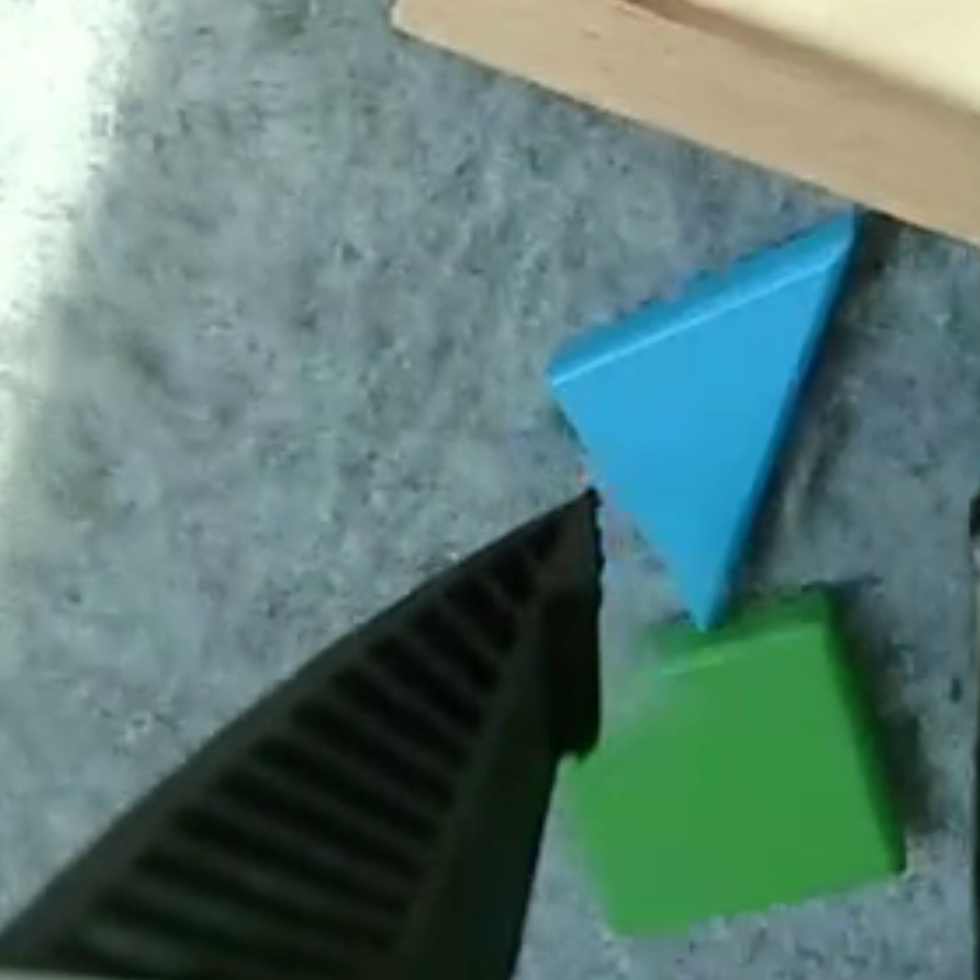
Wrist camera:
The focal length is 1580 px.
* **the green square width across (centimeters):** 4
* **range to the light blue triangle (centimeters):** 16
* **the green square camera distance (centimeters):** 17
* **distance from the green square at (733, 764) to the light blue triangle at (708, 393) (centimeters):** 4
